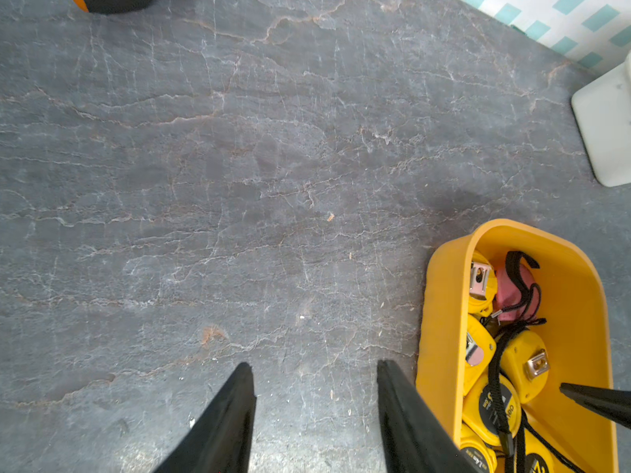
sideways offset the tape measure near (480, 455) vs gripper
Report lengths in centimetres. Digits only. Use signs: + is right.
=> 13.9
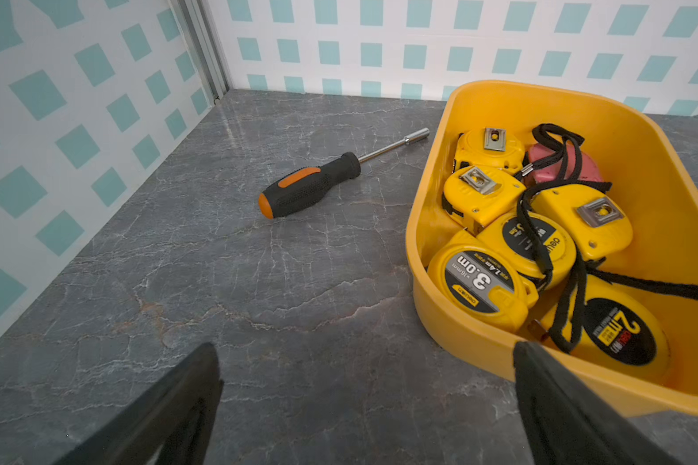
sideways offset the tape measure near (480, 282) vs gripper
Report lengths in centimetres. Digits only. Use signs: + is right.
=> 7.1
